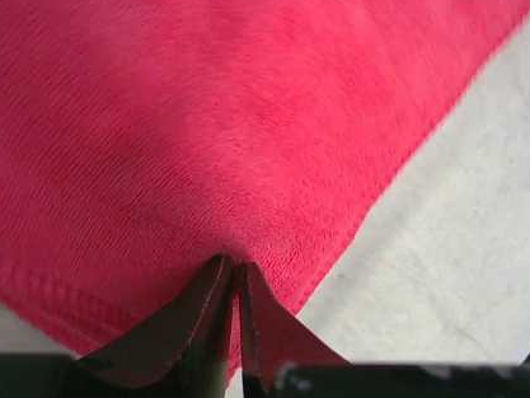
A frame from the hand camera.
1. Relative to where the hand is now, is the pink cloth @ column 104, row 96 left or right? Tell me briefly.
Confirmed: left.
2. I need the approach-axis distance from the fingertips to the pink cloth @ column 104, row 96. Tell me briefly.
About 12 mm.
